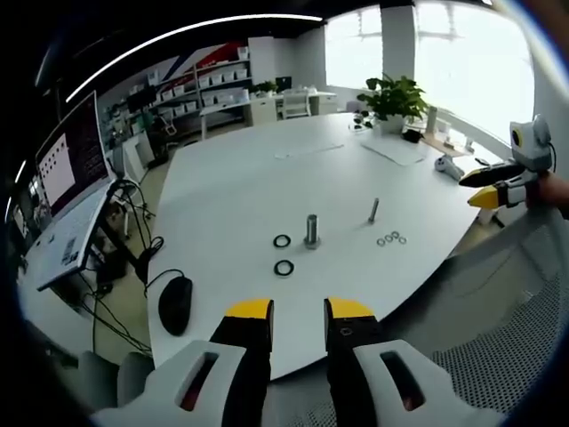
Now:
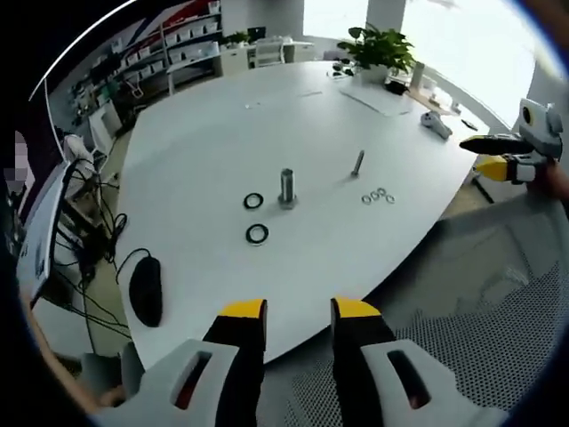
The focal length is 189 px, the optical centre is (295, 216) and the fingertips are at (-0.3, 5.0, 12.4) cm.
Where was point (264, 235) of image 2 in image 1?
[290, 269]
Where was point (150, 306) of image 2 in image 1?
[178, 318]
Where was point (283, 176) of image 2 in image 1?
[308, 220]
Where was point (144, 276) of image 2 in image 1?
[176, 292]
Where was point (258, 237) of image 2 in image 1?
[284, 271]
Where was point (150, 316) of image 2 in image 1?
[176, 326]
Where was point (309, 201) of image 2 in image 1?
[331, 243]
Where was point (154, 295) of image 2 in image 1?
[184, 309]
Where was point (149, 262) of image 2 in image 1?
[182, 281]
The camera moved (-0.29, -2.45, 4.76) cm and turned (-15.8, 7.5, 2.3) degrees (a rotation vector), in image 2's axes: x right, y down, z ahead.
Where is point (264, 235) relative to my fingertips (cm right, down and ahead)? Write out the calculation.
In image 1: (290, 269)
Lens distortion: too large to triangulate
Depth ~ 28.3 cm
Right of the camera = (x - centre x) * depth / focal length = (264 - 295) * 28.3 / 189 = -4.6 cm
Down from the camera = (y - centre y) * depth / focal length = (235 - 216) * 28.3 / 189 = 2.8 cm
Offset = (right, down, depth) - fingertips = (-4.6, 2.8, 28.3) - (-0.3, 5.0, 12.4) = (-4.3, -2.2, 15.9) cm
Between the fingers? no
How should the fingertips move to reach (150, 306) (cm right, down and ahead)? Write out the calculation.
In image 1: (178, 318)
Lens distortion: large, but it has little effect on this depth
With the camera's turn undone = (178, 318) rotated by (15.8, -7.5, -2.3) degrees = (159, 269)
Parallax in y = 269 - 306 = -37 px
Pixels from centre = 269 - 216 = 53 px
Depth = (focal length * move down - pixels from centre * move ahead) / parallax = (189 * (-2.45) - 53 * 4.76) / (-37) = (-463.05 - 252.28) / (-37) = -715.33 / (-37) = 19.3 cm
Right of the camera ~ -21.5 cm
Down from the camera ~ 13.4 cm
Offset = (right, down, depth) - fingertips = (-21.5, 13.4, 19.3) - (-0.3, 5.0, 12.4) = (-21.2, 8.4, 6.9) cm
Between the fingers? no
